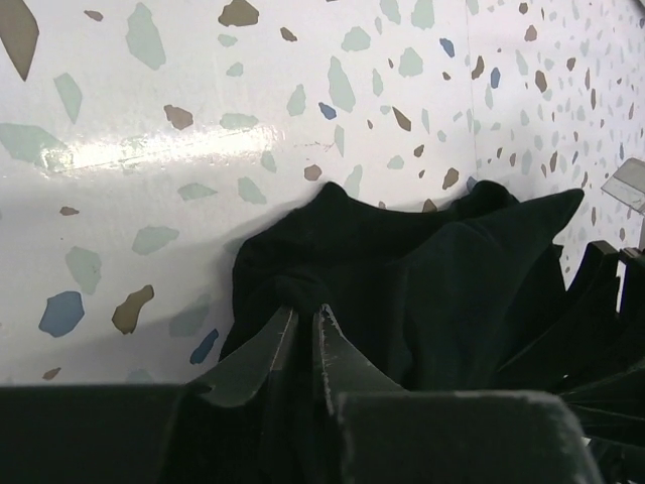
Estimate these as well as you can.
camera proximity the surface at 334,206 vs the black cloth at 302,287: The black cloth at 302,287.
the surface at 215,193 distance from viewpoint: 6.4 inches.
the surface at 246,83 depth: 6.5 inches.
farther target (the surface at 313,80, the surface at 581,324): The surface at 581,324.
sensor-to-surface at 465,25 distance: 10.0 inches.
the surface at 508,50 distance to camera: 11.3 inches.
